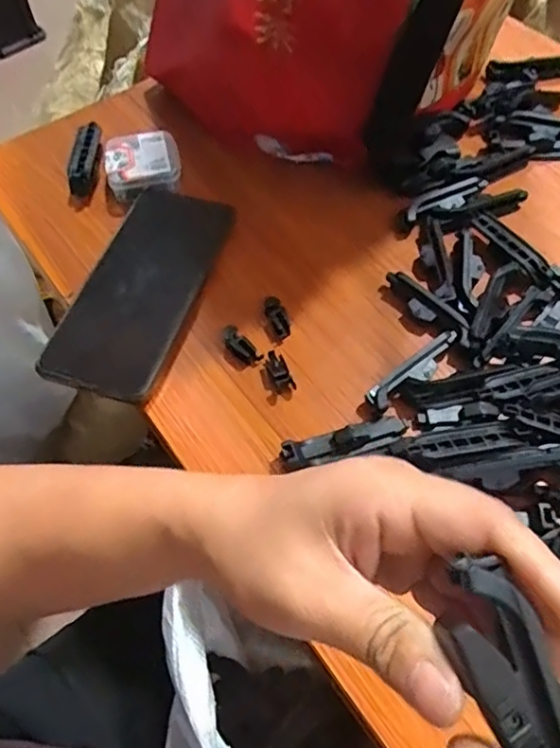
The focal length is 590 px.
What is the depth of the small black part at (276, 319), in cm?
38.5
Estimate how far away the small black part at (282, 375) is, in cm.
36.5
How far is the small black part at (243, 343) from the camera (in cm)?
37.3
